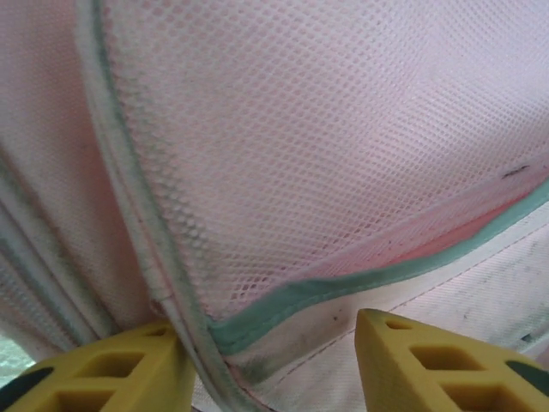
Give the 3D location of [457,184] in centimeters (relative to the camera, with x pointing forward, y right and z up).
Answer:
(9.8, 5.5, 0.6)

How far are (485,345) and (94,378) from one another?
7.8cm

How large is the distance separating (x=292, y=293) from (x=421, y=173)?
0.048 m

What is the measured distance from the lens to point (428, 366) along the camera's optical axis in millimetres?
74

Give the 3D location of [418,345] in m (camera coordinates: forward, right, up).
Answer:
(0.071, 0.032, -0.030)

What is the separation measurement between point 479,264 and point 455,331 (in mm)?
27

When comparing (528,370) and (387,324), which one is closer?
(528,370)

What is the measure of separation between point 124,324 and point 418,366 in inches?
2.81

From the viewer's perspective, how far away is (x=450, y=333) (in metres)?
0.074

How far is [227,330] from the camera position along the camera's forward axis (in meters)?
0.078

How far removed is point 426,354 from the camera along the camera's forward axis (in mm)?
72

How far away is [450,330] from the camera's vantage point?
0.119 meters

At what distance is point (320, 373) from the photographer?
10.2cm

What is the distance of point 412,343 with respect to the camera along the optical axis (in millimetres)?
71

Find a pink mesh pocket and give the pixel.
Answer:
[326, 146]

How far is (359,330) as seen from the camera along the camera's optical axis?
0.294 ft
